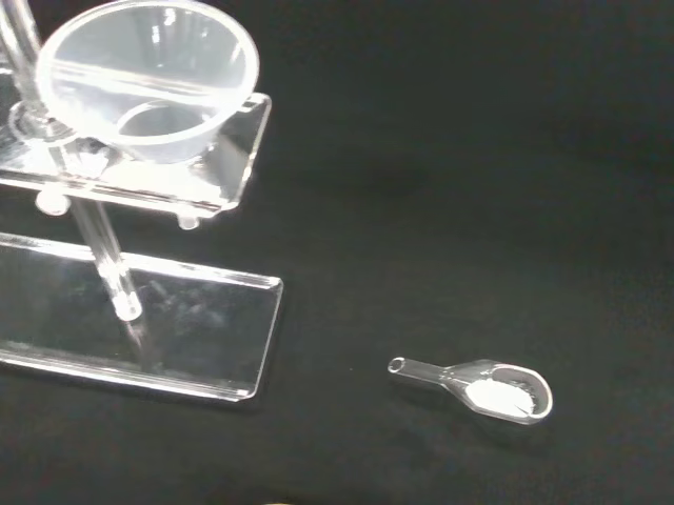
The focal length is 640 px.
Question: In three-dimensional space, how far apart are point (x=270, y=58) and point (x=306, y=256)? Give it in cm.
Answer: 24.3 centimetres.

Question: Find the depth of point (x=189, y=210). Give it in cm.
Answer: 28.4 centimetres.

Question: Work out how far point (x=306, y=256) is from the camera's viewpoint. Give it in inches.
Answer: 19.5 inches.

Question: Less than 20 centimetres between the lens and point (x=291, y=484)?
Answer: No.

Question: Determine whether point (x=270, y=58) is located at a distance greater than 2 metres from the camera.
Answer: No.

